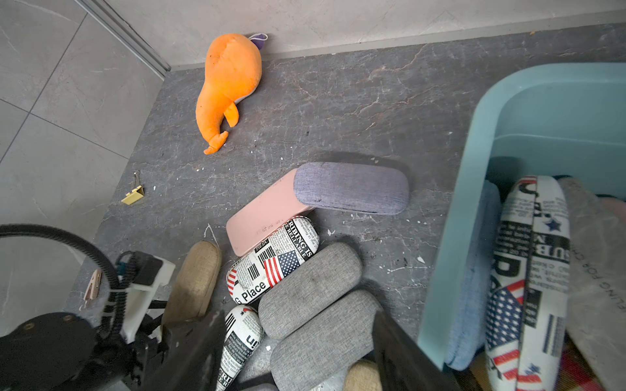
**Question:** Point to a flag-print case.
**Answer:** 529,270

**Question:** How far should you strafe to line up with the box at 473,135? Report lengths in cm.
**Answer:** 11.3 centimetres to the right

